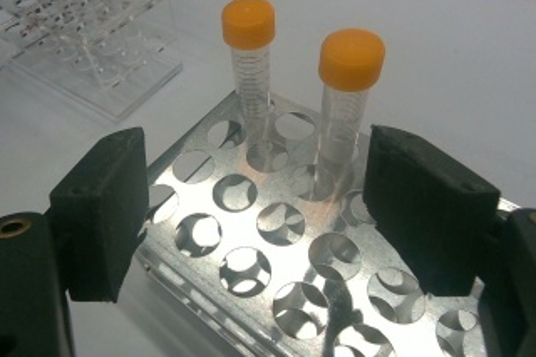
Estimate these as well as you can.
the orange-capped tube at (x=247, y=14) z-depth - 139 mm
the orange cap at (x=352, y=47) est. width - 19 mm
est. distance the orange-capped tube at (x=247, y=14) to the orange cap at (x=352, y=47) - 43 mm
